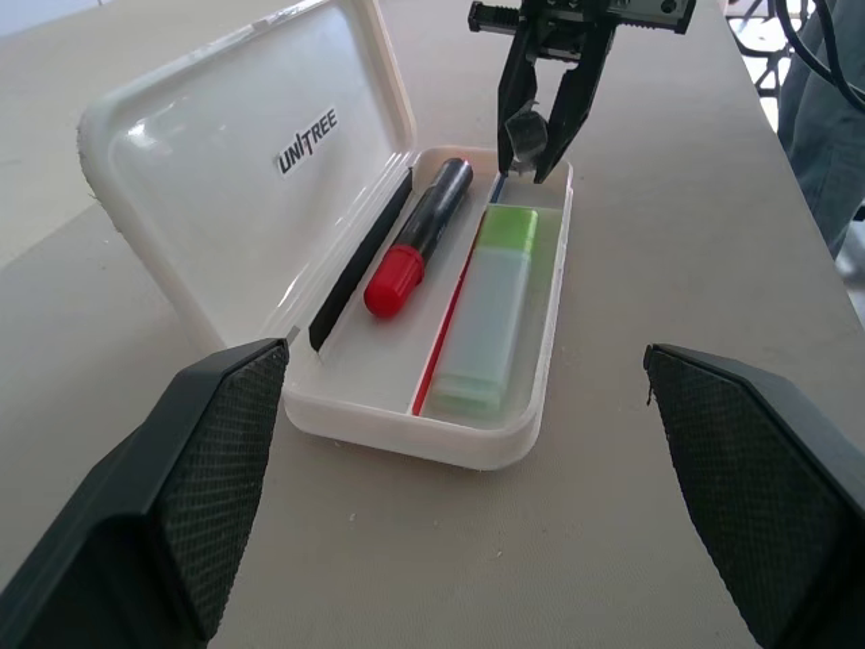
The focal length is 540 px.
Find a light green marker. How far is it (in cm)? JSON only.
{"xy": [473, 371], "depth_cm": 18.1}
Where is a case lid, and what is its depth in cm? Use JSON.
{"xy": [245, 165], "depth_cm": 17.7}
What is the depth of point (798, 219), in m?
0.26
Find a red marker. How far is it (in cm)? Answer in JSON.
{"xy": [398, 276], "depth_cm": 21.2}
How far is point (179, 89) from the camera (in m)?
0.15
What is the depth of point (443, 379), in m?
0.18
